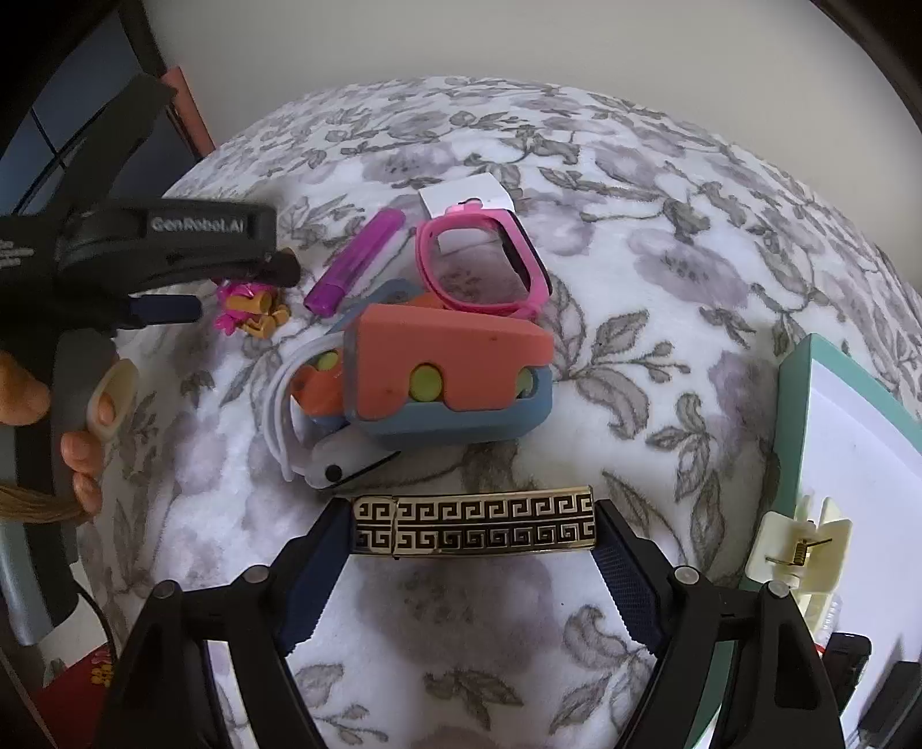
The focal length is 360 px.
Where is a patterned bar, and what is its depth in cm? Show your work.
Pixel: (473, 528)
Endpoints: (472, 494), (475, 555)
Span in pixels = √((475 - 472)² + (555 - 494)²) = 61 px
Real span ≈ 1.9 cm
Distance = focal length × real span / span in pixels = 360 × 1.9 / 61 = 11.2 cm
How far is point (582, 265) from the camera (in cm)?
16.0
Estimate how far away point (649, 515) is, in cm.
11.2
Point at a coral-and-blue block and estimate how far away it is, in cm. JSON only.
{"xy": [450, 379], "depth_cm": 10.0}
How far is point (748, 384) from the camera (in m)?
0.124
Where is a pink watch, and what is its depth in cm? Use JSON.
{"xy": [484, 270], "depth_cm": 16.5}
